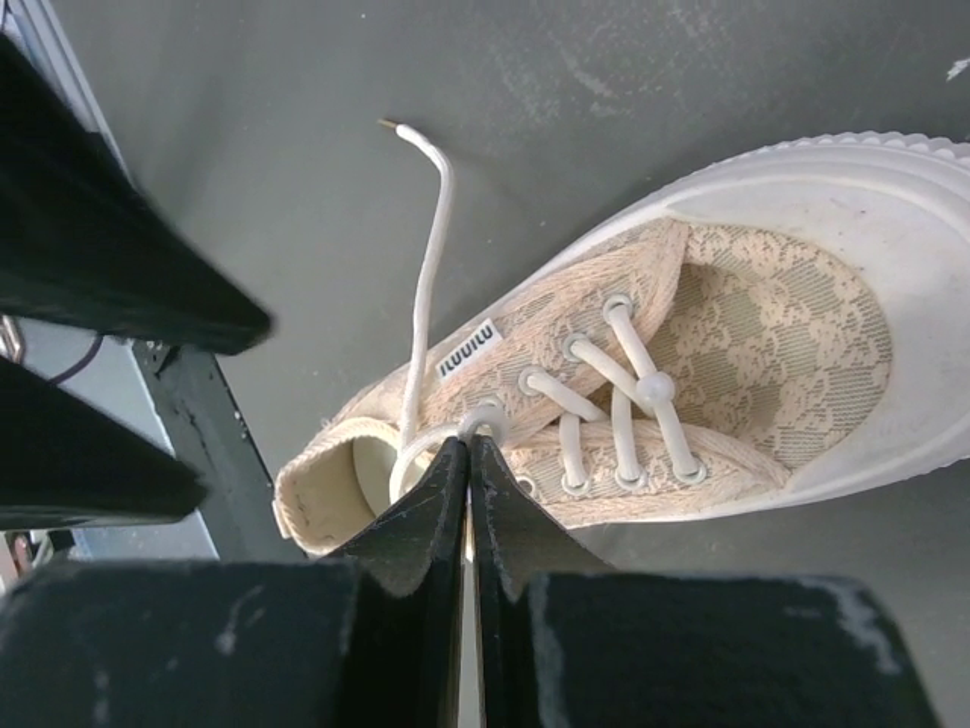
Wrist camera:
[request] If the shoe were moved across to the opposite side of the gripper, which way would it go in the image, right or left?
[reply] left
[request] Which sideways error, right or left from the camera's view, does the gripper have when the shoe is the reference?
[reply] left
